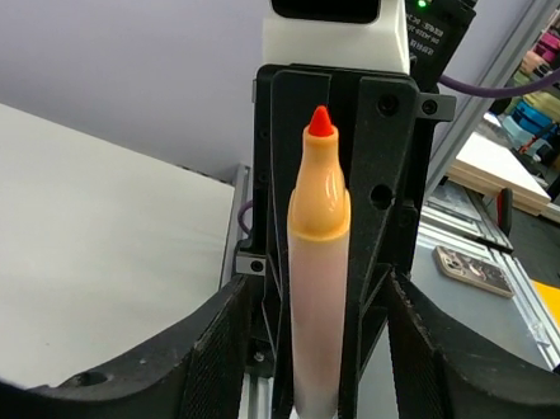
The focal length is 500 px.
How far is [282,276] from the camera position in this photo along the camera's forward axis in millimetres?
166

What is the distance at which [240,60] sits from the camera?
28.41 inches

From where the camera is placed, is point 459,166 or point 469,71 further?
point 459,166

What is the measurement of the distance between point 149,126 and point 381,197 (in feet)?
2.157

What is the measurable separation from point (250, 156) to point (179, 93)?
14.5 cm

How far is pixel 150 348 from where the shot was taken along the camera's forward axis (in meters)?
0.095

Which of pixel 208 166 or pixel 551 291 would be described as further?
pixel 551 291

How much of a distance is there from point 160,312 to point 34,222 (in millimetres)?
167

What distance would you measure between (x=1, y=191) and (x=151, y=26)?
0.296 meters

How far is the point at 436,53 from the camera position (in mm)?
241

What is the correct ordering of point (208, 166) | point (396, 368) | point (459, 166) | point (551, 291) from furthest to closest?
point (551, 291)
point (459, 166)
point (208, 166)
point (396, 368)

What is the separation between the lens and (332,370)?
140 mm

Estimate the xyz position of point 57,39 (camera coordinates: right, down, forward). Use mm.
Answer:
(-301, -231, 707)

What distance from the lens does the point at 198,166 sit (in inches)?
32.10

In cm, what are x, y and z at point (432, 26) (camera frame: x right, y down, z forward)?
(7.3, -8.8, 23.5)

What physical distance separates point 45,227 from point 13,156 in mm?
128

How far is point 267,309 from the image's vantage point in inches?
8.46

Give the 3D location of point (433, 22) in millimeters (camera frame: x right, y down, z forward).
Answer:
(74, -90, 234)

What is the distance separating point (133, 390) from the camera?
0.071m

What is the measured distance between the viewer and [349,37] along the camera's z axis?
7.04 inches

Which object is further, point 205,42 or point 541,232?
point 541,232

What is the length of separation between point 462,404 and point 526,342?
0.769 meters

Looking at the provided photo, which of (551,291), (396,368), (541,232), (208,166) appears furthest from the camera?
(541,232)
